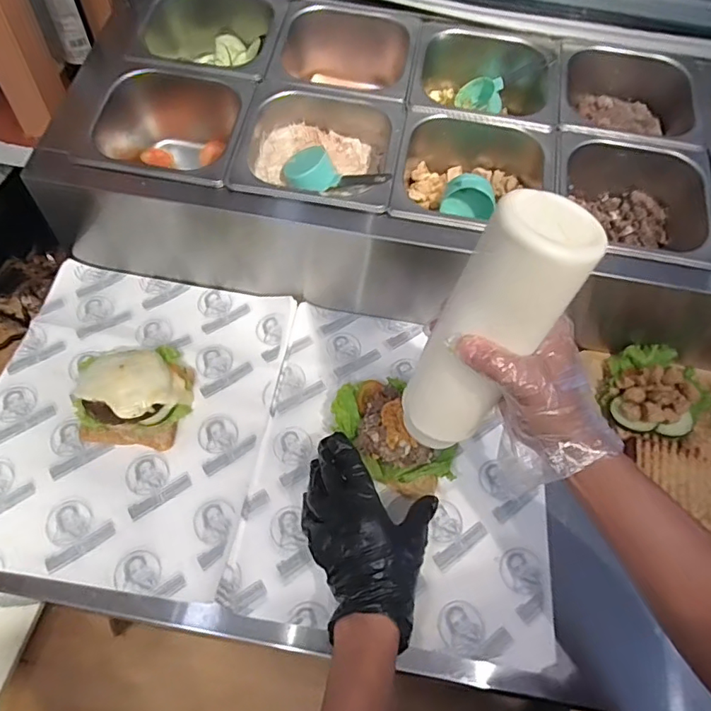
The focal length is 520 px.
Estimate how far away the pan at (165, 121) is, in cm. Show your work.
Edge pixels: (75, 159), (254, 85)
True size ≈ 23.2 cm
Size in pixels = √((254 - 75)² + (159 - 85)²) = 194 px
Distance from the camera = focal length × true size / size in pixels = 520 × 23.2 / 194 = 62.2 cm
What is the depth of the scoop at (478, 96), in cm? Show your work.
Edge pixels: (453, 101), (502, 101)
True size ≈ 6.4 cm
Size in pixels = 502 - 453 = 49 px
Distance from the camera = focal length × true size / size in pixels = 520 × 6.4 / 49 = 67.9 cm
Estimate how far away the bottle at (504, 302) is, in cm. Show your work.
Edge pixels: (576, 202), (411, 436)
True size ≈ 20.0 cm
Size in pixels = √((576 - 411)² + (436 - 202)²) = 286 px
Distance from the camera = focal length × true size / size in pixels = 520 × 20.0 / 286 = 36.4 cm
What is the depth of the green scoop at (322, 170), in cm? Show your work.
Edge pixels: (280, 173), (390, 174)
True size ≈ 12.1 cm
Size in pixels = √((390 - 280)² + (174 - 173)²) = 110 px
Distance from the camera = focal length × true size / size in pixels = 520 × 12.1 / 110 = 57.2 cm
